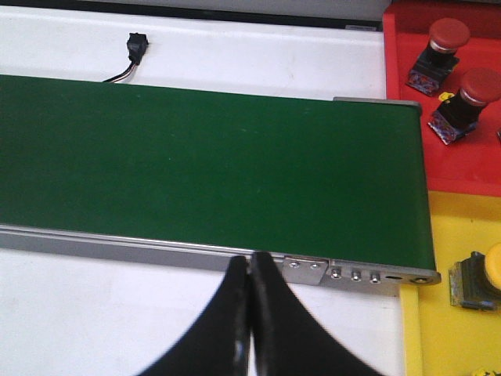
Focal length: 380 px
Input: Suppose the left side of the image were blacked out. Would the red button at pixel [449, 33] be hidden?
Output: no
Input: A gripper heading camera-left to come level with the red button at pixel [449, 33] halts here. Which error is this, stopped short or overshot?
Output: overshot
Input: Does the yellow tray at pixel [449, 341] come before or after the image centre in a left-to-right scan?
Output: after
